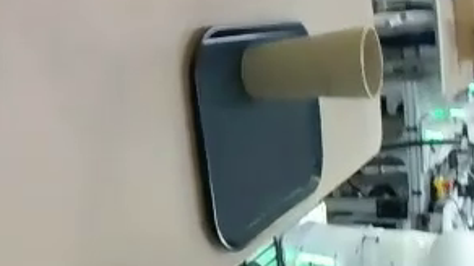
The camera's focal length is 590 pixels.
**Horizontal position check: is the black tray at (260,150) right or left of the tan cup at (336,62) in the image?**
Left.

**I'm curious, is the tan cup at (336,62) narrower than 4 centimeters?**
Nope.

**Which way, up or down in the image, would the tan cup at (336,62) have to slide to end up at the black tray at (260,150)?**
Down.

